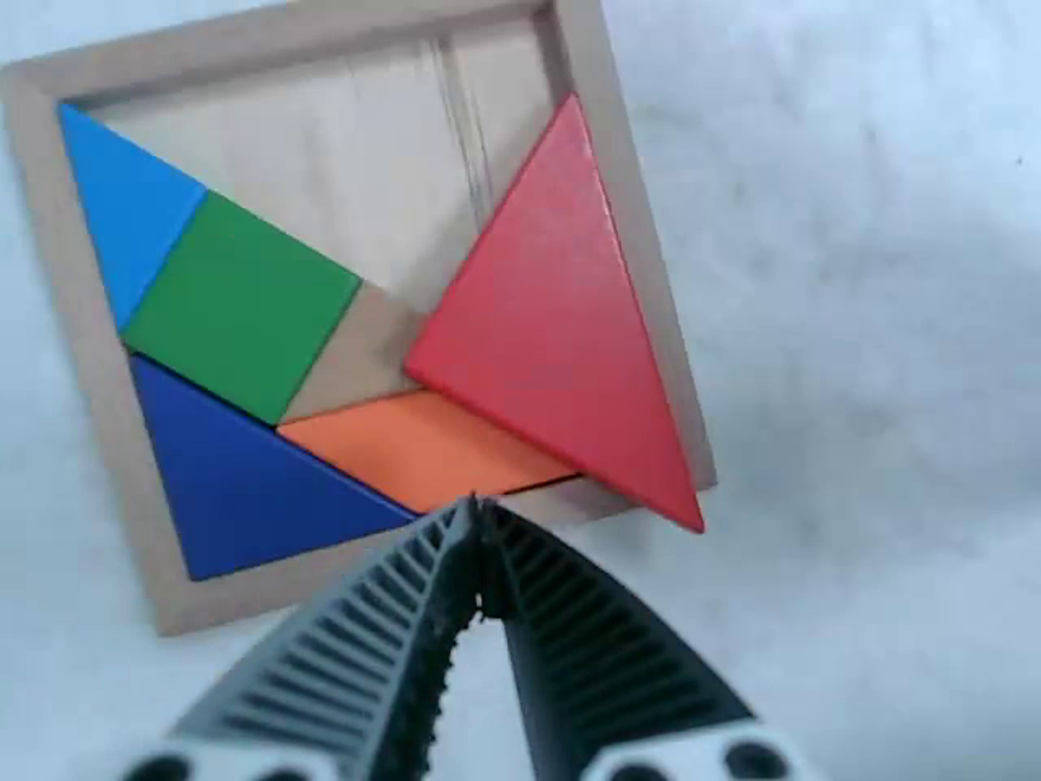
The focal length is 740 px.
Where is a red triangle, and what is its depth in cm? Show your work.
Pixel: (553, 340)
Endpoints: (417, 378), (640, 312)
Size in the image = sqrt((640 - 417)**2 + (378 - 312)**2) = 233 px
Actual size ~ 4.8 cm
Distance from the camera = focal length * actual size / size in the image = 740 * 4.8 / 233 = 15.2 cm
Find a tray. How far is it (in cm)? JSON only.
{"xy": [100, 409], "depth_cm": 15.2}
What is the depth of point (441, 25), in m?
0.148
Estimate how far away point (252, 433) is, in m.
0.154
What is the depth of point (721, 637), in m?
0.161
